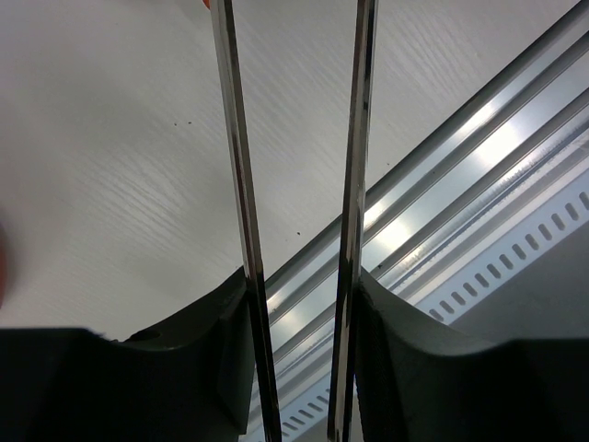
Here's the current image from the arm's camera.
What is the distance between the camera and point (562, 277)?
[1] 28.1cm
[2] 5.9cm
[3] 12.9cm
[1] 28.1cm
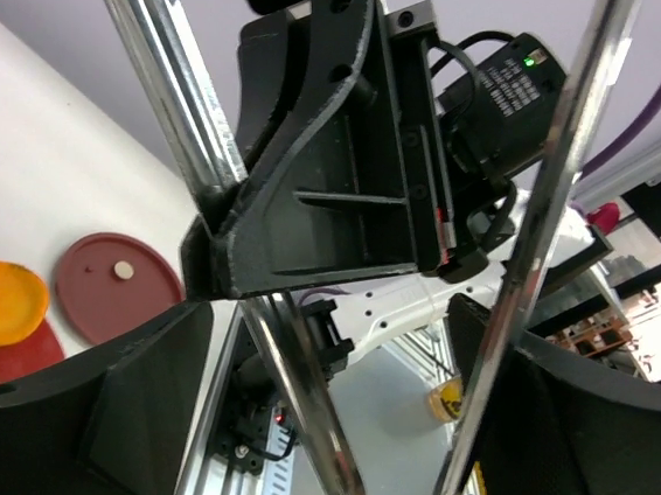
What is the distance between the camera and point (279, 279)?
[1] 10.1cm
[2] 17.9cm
[1] 10.1cm
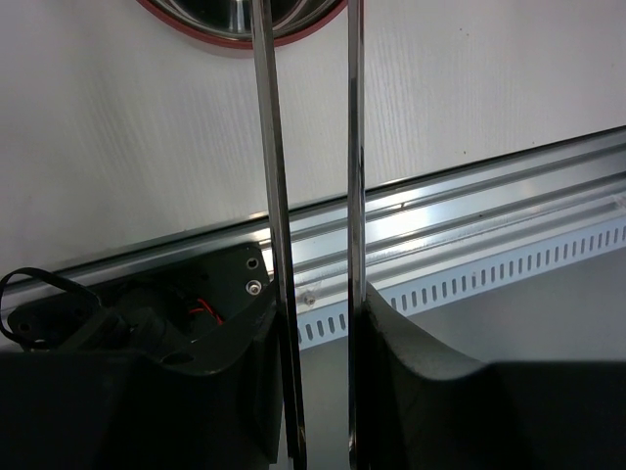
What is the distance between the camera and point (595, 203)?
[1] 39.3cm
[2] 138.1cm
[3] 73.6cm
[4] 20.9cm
[1] 39.3cm
